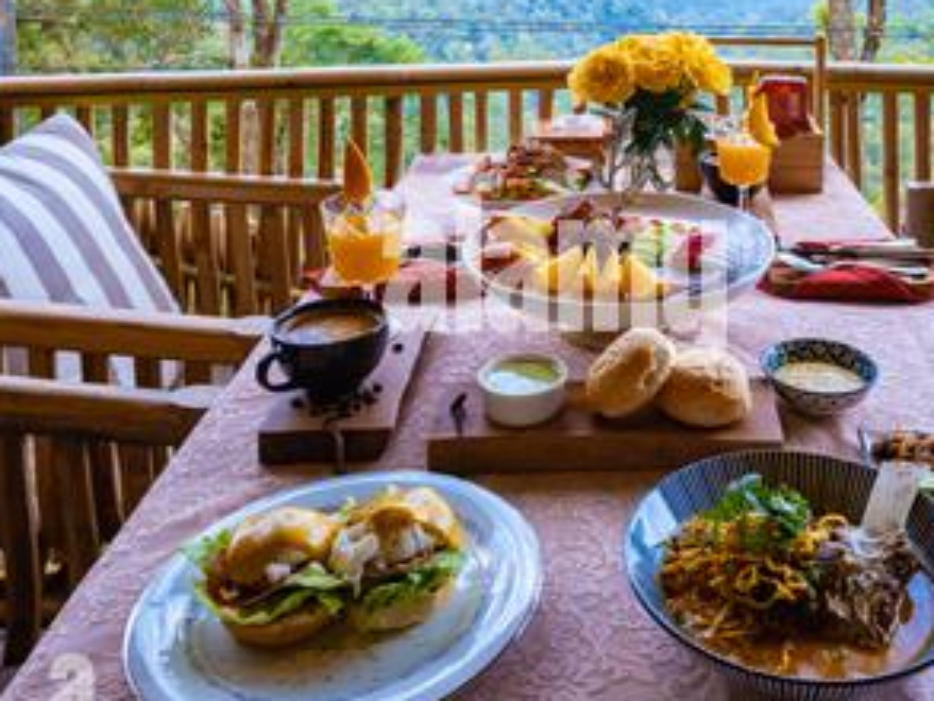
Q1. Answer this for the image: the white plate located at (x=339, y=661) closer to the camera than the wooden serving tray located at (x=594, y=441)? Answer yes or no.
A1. yes

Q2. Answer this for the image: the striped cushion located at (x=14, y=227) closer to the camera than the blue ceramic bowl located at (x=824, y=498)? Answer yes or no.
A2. no

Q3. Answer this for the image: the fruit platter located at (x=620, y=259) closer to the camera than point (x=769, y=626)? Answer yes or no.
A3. no

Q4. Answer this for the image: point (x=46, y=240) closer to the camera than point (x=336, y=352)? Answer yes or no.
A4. no

